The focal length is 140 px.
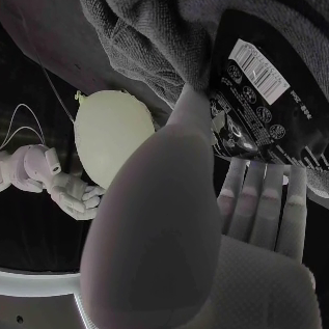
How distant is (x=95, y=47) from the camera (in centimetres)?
15.6

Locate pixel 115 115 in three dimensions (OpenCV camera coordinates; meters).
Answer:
(-0.086, -0.067, 0.237)

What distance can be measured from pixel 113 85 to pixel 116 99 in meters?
0.047

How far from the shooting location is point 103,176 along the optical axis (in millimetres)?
259

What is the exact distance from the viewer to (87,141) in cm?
23.3

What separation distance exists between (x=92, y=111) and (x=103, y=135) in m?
0.039

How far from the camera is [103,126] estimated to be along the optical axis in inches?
9.14

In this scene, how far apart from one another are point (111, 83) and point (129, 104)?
0.199 ft

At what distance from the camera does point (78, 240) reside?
1.282 meters

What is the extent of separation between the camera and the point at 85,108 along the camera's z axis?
22.9cm

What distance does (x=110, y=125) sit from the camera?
0.771 feet

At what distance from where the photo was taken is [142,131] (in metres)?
0.264

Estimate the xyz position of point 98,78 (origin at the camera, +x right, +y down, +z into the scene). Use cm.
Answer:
(-14.8, -14.5, 27.3)

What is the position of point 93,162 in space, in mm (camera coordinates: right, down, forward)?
(-129, -3, 246)

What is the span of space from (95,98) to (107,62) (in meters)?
0.067

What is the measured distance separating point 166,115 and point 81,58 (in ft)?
0.619

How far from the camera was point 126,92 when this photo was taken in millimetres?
261
